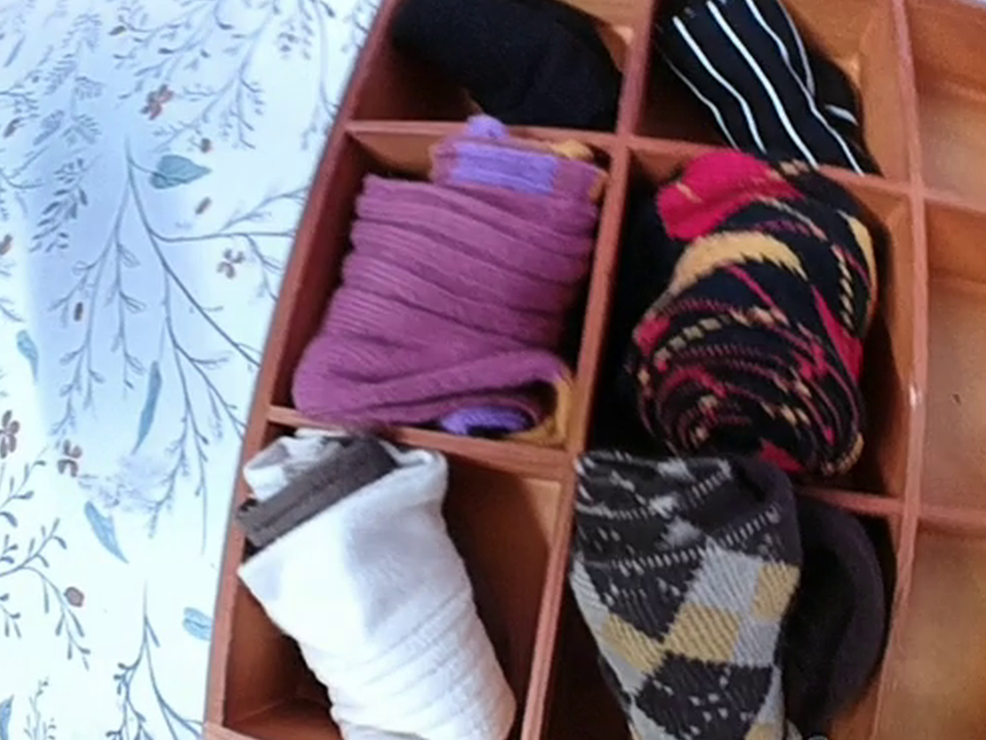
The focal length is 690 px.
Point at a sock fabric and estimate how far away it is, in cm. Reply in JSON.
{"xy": [687, 553], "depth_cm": 12.8}
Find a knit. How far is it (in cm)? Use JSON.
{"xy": [365, 584], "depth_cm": 15.5}
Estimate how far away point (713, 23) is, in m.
0.183
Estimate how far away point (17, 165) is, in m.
0.254
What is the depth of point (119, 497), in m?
0.217
